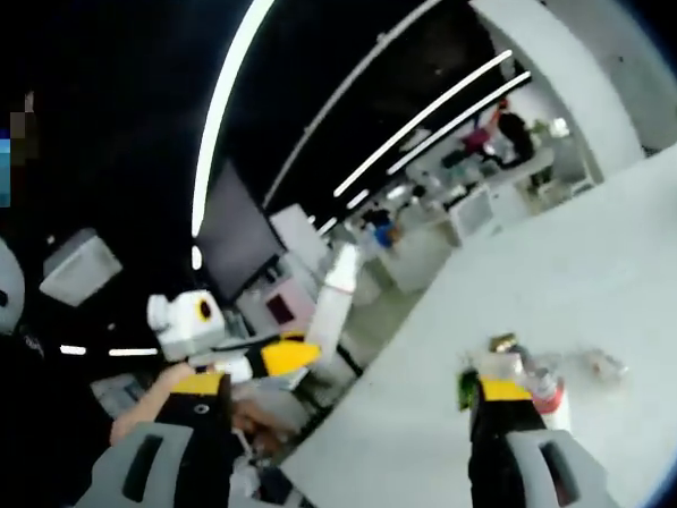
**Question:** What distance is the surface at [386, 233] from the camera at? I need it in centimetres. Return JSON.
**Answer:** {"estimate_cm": 314.9}

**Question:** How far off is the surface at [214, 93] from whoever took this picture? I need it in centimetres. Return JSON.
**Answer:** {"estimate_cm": 131.4}

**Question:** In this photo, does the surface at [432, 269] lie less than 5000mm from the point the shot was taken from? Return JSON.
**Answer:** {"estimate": true}

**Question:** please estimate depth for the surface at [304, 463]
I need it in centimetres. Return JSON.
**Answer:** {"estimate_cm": 40.1}

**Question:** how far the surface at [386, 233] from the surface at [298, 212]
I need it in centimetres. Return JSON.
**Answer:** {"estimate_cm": 253.2}

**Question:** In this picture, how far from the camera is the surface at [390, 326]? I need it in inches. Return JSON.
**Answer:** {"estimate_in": 104.8}

